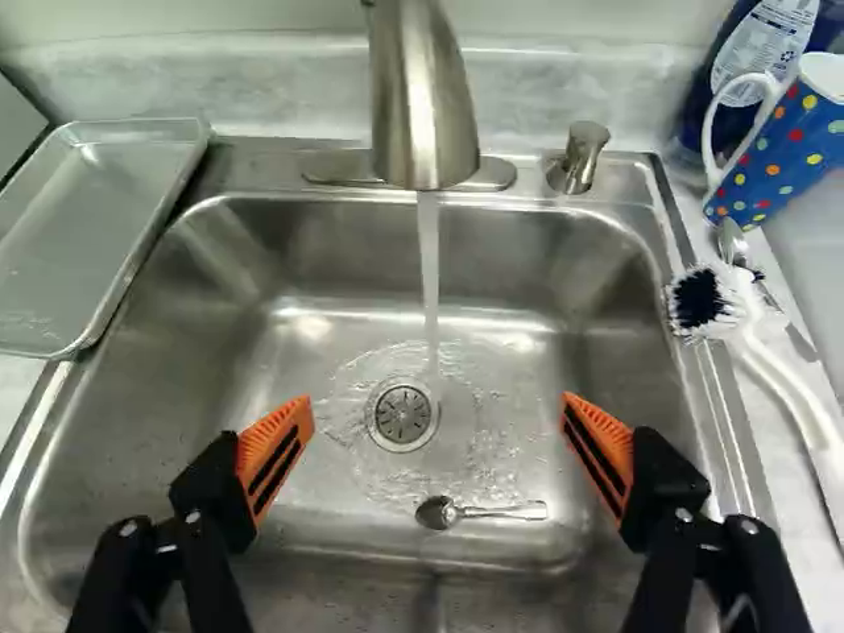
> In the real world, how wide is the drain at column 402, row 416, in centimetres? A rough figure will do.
Probably around 10 centimetres.
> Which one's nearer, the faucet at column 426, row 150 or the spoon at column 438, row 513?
The faucet is nearer the lens.
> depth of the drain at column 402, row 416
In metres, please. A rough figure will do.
I'd say 0.47 metres.
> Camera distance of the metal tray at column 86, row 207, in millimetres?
About 364 millimetres.
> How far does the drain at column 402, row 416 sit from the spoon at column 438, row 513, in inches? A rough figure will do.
Best guess: 5 inches.
